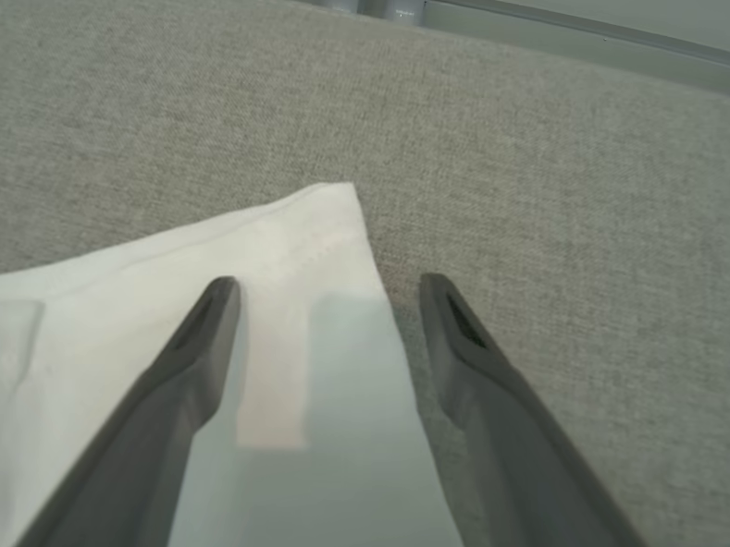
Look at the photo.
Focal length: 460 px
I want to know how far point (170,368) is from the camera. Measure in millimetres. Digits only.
77

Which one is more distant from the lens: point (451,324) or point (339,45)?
point (339,45)

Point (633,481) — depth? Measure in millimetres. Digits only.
111

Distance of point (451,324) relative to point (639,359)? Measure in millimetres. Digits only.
60

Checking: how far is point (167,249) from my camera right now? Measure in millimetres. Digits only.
114

